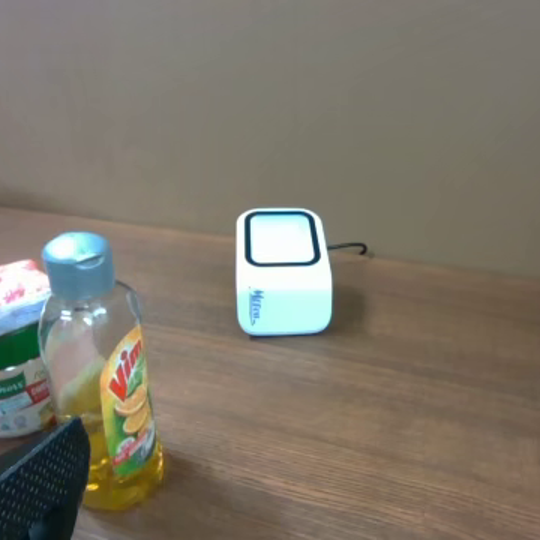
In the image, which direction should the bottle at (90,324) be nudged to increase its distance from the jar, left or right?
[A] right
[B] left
[A] right
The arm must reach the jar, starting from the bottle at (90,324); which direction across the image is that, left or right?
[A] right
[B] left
[B] left
